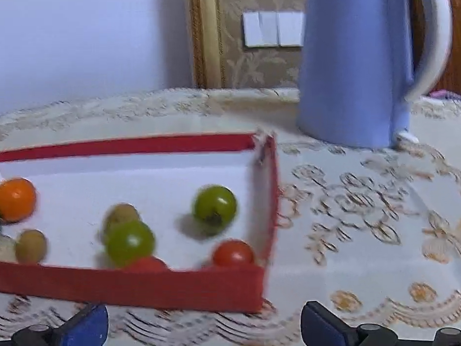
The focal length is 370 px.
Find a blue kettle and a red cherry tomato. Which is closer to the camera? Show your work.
Blue kettle: at (360, 83), depth ≈ 35.4 cm
Red cherry tomato: at (232, 252), depth ≈ 21.3 cm
Comparison: 21.3 < 35.4
Answer: red cherry tomato
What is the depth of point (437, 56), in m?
0.289
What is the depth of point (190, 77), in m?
0.943
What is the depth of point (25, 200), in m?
0.293
